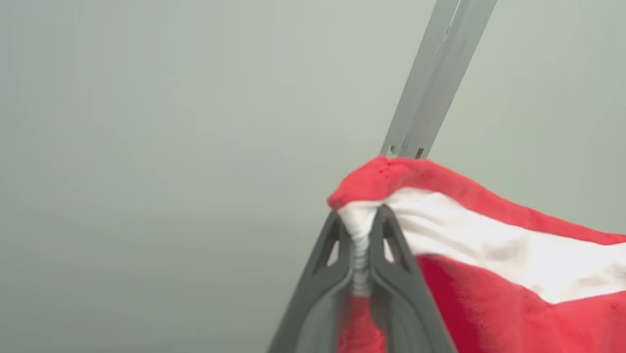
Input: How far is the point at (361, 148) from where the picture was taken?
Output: 0.501 metres
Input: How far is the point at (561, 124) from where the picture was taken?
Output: 0.581 metres
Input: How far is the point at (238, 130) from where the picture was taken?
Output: 0.443 metres
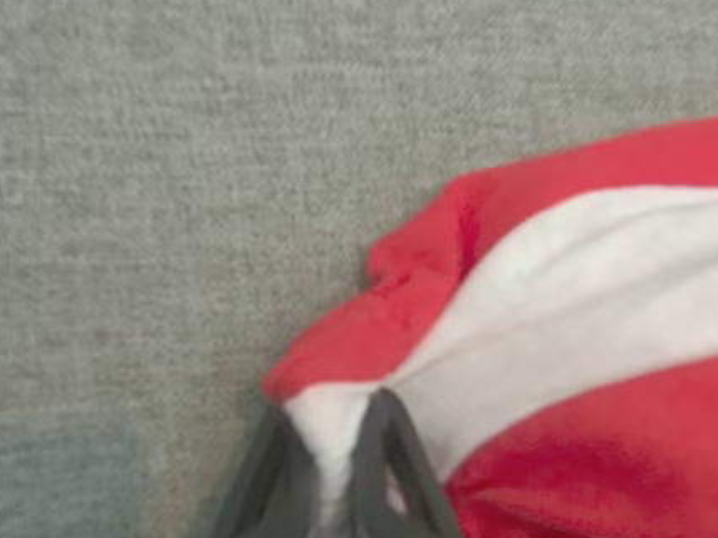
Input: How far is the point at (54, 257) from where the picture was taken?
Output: 0.095 metres
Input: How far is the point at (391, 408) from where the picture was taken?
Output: 0.097 metres
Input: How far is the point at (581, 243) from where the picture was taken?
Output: 0.115 metres
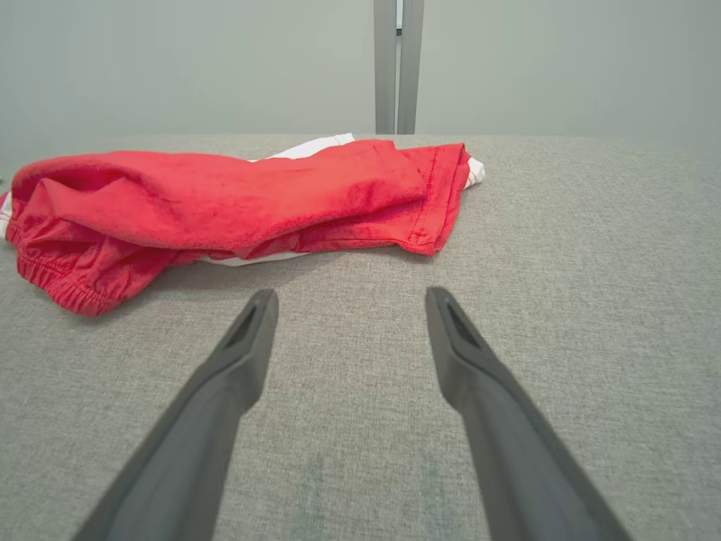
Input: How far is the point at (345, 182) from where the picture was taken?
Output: 0.236 metres
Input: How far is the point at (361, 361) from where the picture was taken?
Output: 0.190 metres
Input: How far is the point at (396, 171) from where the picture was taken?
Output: 0.259 metres
